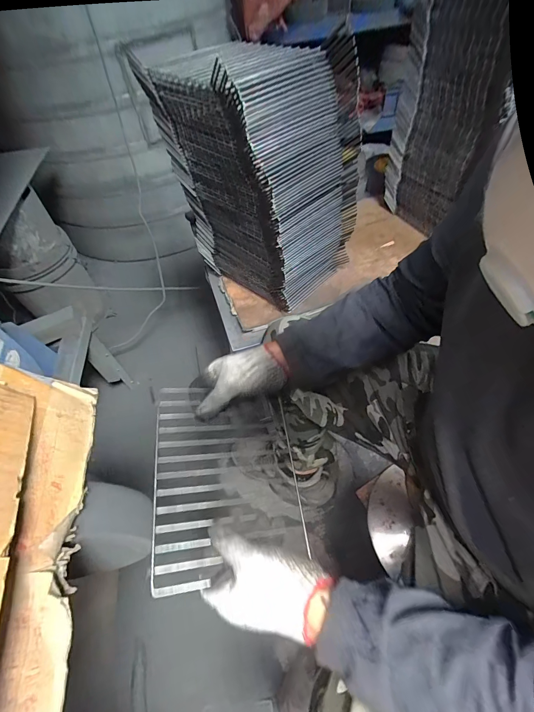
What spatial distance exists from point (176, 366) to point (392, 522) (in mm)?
926

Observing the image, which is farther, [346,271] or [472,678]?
[346,271]

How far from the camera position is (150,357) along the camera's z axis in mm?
1301

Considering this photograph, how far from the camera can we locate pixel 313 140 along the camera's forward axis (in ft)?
1.785

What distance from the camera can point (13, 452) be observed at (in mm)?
265

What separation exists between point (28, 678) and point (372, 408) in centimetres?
49.4

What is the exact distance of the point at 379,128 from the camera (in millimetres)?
2088

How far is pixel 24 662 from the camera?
0.708 feet

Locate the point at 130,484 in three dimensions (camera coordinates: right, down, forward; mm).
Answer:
(-525, 497, 1256)

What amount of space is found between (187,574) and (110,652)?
1.927 ft

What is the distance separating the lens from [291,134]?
51.6 cm

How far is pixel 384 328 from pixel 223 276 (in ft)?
1.595

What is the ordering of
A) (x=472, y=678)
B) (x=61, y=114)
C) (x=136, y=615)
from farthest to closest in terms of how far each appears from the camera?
(x=61, y=114)
(x=136, y=615)
(x=472, y=678)

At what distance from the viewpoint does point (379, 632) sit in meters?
0.274

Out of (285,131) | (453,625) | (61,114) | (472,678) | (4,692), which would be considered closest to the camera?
(4,692)

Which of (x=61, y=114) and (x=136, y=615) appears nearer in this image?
(x=136, y=615)

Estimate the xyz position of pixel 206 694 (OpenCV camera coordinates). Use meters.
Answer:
(-0.132, 0.740, 0.711)

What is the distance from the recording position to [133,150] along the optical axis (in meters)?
1.320

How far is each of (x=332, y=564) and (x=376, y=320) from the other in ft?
2.192

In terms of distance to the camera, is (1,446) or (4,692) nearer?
(4,692)

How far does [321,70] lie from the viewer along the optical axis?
501 mm

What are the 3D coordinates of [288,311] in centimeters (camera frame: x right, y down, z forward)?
(4.8, -9.9, 73.0)
